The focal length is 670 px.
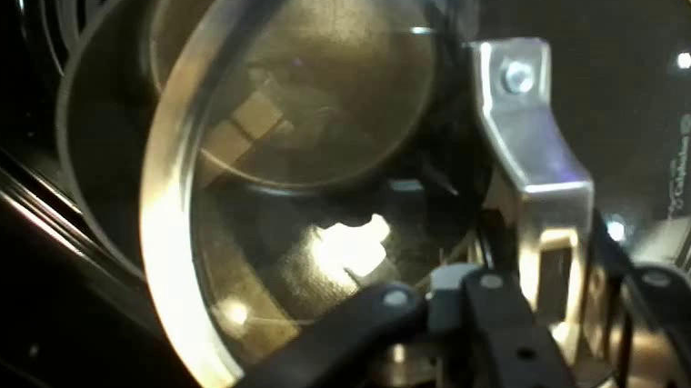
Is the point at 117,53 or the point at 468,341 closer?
the point at 468,341

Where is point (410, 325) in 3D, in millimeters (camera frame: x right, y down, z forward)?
(11, 23, 117)

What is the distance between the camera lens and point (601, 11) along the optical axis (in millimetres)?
175

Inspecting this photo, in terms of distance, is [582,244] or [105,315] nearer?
[582,244]

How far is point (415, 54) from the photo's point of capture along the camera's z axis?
183mm

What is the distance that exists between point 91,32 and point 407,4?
15.1 cm

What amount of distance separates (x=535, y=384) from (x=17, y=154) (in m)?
0.386

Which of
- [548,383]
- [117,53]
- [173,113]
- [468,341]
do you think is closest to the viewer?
[548,383]

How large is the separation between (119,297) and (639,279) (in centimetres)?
40.3

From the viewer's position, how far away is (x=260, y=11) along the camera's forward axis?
0.503ft

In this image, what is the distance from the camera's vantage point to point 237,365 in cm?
18.0

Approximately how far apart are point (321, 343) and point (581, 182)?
0.068 meters

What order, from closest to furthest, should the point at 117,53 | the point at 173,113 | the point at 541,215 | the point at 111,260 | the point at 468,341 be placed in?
the point at 468,341, the point at 541,215, the point at 173,113, the point at 117,53, the point at 111,260

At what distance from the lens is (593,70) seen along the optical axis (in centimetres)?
18.6

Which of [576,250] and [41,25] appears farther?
[41,25]

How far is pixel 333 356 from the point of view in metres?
0.105

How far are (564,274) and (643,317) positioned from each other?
0.033m

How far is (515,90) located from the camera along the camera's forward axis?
16.1 centimetres

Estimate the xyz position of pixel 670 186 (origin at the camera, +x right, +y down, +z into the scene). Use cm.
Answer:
(10.0, -0.2, 19.6)

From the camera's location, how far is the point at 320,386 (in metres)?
0.098

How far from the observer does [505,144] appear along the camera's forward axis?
15.2 cm

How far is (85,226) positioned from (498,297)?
0.370 meters

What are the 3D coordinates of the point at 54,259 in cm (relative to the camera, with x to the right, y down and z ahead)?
(-18.3, 4.2, 44.7)
